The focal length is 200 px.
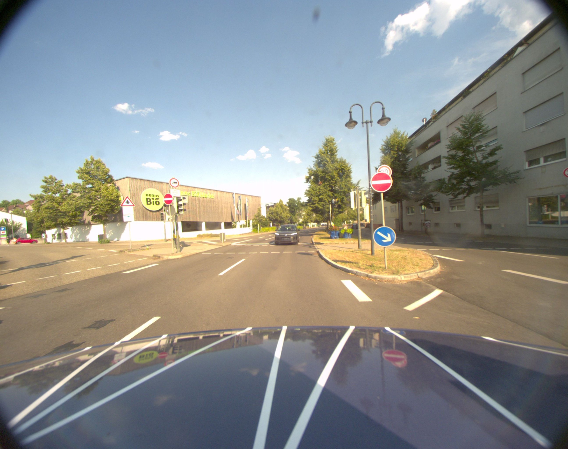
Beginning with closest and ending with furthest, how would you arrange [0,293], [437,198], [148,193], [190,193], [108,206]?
[0,293], [108,206], [437,198], [148,193], [190,193]

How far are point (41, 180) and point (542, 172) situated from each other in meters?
51.1

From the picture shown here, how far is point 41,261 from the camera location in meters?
11.8

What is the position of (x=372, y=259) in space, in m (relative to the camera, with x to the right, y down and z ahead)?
(3.58, 1.36, 8.17)

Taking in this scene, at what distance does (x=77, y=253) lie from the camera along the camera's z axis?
1472 cm

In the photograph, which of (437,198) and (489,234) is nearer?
(489,234)

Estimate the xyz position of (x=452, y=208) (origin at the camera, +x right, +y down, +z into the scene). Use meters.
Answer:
(18.83, -2.08, 22.47)

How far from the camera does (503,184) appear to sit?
14746 mm

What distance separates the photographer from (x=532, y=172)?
13.9 meters

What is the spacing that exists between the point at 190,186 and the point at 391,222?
3802 cm

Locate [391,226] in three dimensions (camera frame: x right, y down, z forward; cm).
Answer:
(2138, 1, 3990)

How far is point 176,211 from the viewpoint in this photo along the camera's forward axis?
1139 cm

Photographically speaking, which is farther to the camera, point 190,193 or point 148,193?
point 190,193

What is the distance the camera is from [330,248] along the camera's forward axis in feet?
44.7

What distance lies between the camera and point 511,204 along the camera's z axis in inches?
612

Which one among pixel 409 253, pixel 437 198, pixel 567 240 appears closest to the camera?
pixel 409 253

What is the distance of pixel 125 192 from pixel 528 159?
3893 cm

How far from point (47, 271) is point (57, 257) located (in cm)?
676

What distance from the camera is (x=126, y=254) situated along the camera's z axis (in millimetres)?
13171

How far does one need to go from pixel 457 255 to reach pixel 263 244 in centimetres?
1290

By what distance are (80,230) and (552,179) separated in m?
54.3

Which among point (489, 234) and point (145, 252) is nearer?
point (145, 252)

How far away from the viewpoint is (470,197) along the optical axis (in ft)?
58.2
